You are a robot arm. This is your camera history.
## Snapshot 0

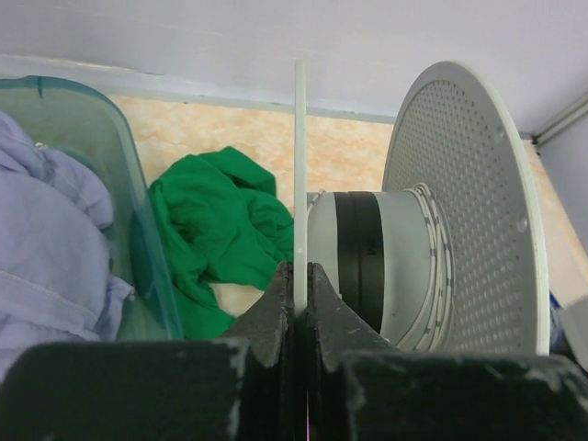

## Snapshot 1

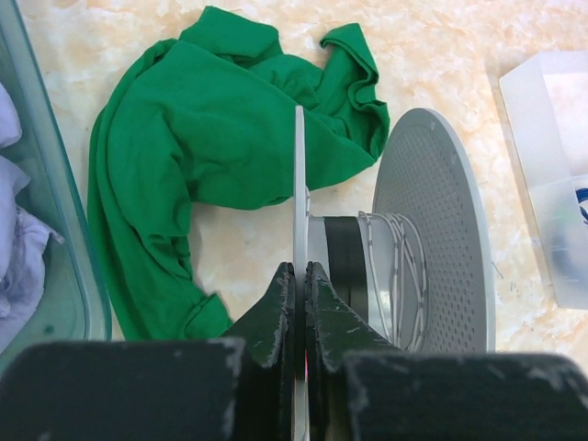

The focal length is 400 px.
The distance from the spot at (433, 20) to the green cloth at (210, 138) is 32.9 cm.
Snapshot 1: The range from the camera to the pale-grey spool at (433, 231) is 17.3 cm.
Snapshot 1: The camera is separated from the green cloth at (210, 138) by 31.8 cm.
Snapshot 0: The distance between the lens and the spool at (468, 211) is 13.7 cm.
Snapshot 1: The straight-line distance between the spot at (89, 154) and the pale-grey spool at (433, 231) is 28.4 cm.
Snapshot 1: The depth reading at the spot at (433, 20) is 46.9 cm.
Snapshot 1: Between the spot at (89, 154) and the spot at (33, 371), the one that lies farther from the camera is the spot at (89, 154).
